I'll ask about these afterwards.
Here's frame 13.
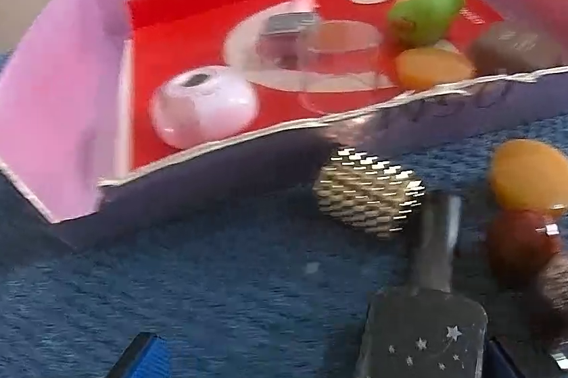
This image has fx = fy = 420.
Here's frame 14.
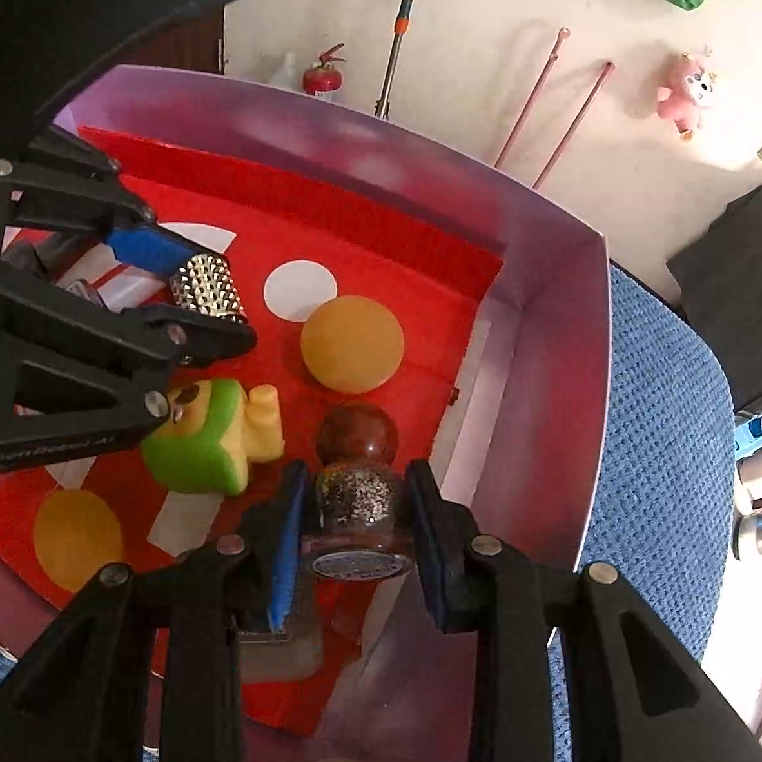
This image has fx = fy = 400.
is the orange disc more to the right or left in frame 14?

left

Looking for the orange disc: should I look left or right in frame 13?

right

